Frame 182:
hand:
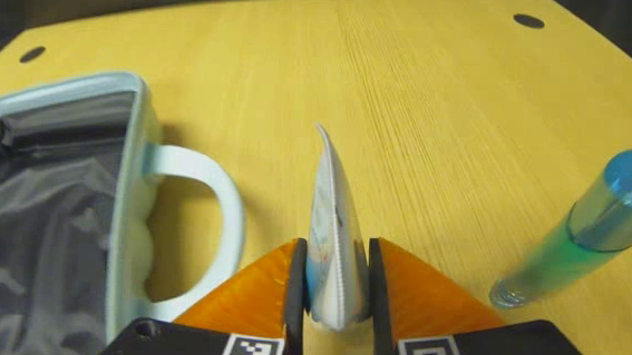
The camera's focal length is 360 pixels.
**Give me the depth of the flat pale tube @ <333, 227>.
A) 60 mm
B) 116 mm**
B) 116 mm

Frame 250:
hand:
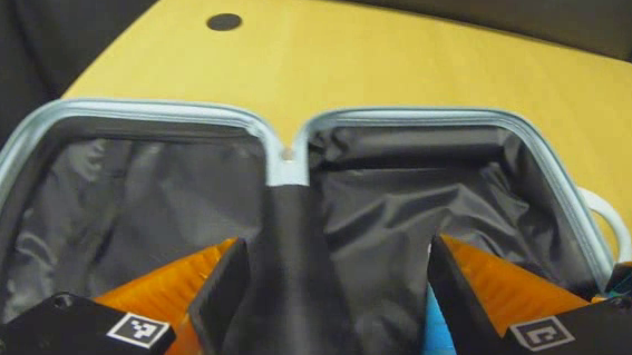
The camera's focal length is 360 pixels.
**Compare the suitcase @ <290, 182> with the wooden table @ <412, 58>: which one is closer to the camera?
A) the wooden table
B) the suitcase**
B) the suitcase

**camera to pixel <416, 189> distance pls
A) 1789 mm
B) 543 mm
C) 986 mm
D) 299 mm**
D) 299 mm

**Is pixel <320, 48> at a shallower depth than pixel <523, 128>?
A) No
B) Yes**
A) No

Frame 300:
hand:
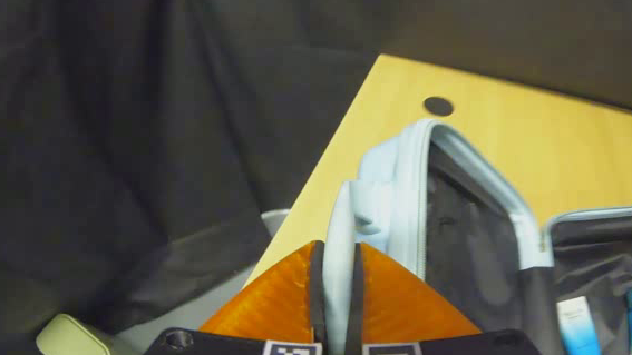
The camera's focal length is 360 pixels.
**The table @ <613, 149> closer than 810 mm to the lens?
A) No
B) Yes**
B) Yes

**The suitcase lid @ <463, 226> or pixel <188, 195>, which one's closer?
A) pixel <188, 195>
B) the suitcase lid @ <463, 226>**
B) the suitcase lid @ <463, 226>

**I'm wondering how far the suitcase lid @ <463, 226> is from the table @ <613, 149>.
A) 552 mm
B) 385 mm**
B) 385 mm

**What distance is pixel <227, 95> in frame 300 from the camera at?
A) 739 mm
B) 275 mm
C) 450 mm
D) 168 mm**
A) 739 mm

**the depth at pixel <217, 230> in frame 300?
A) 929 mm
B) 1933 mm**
A) 929 mm

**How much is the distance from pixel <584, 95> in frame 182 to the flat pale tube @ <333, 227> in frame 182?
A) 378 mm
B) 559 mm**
A) 378 mm

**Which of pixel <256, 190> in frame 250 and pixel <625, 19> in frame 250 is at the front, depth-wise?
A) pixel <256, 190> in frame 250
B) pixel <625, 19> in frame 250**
A) pixel <256, 190> in frame 250

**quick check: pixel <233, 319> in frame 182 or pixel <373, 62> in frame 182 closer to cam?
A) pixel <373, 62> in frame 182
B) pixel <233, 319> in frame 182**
B) pixel <233, 319> in frame 182

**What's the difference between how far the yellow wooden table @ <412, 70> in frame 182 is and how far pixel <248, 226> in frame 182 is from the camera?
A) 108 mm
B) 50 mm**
A) 108 mm

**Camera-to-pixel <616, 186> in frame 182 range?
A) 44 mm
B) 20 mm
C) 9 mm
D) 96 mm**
D) 96 mm

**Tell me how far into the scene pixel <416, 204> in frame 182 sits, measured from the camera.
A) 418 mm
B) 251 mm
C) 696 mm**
B) 251 mm

